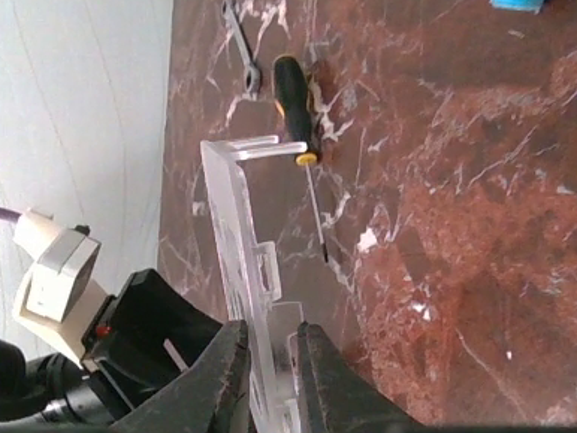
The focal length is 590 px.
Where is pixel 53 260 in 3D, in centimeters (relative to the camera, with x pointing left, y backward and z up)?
(12.9, -31.8, -2.4)

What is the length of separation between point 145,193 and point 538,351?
0.745m

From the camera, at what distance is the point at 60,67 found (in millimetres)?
838

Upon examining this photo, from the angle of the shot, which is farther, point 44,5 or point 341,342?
point 44,5

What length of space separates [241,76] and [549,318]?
0.408m

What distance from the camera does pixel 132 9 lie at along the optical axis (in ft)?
2.820

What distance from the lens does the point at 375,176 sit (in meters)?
0.347

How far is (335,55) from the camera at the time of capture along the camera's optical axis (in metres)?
0.399

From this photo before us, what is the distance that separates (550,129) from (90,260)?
0.247 meters

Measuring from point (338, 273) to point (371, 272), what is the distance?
4.0 cm

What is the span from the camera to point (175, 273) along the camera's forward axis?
31.00 inches

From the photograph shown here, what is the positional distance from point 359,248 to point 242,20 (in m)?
0.306

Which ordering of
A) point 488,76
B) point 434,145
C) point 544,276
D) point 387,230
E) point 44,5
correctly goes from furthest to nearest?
point 44,5 → point 387,230 → point 434,145 → point 488,76 → point 544,276

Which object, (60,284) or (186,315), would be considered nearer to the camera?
(60,284)

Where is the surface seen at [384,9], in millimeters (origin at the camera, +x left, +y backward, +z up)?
(-55, -346, 118)

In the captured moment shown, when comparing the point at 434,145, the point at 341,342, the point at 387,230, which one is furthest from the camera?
the point at 341,342

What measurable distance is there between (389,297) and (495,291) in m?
0.081

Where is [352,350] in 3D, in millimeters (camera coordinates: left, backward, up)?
(-40, -363, -84)

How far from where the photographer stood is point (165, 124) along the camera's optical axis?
899 millimetres

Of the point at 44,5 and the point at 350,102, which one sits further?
the point at 44,5

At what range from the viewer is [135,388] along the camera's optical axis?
13.40 inches

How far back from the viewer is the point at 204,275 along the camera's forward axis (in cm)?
65.8

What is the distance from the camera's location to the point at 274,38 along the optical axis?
1.629ft
